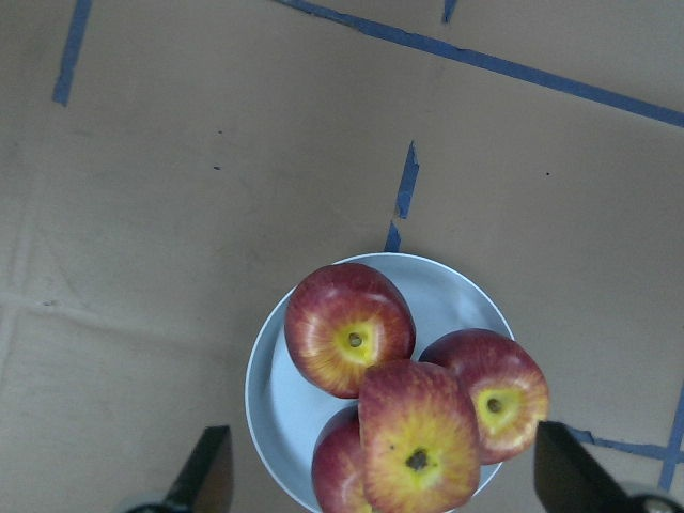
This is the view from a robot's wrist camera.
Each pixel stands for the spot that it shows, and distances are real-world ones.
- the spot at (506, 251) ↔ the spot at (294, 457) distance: 20 centimeters
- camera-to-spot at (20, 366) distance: 32 centimeters
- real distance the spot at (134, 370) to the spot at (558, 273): 29 centimeters
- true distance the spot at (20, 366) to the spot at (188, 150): 18 centimeters
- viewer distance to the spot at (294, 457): 33 centimeters
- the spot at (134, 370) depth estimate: 33 centimeters
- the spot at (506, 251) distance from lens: 34 centimeters
